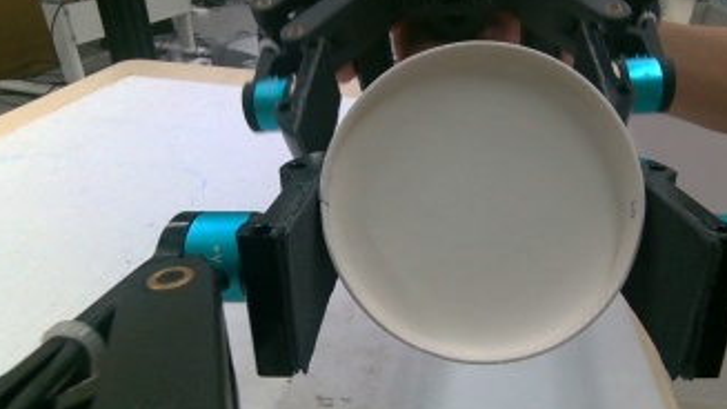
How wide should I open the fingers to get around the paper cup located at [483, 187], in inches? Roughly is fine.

2in.

